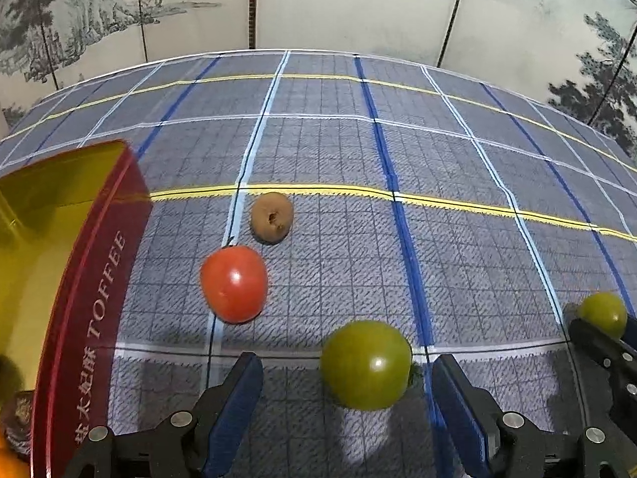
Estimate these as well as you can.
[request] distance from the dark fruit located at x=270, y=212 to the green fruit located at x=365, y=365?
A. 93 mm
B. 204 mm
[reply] A
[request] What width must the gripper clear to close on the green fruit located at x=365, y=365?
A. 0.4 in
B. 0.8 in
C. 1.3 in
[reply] C
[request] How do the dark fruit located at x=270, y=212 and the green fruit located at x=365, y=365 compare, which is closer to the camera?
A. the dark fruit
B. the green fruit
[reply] B
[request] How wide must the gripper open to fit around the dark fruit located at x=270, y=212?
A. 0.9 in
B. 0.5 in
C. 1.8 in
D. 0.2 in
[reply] A
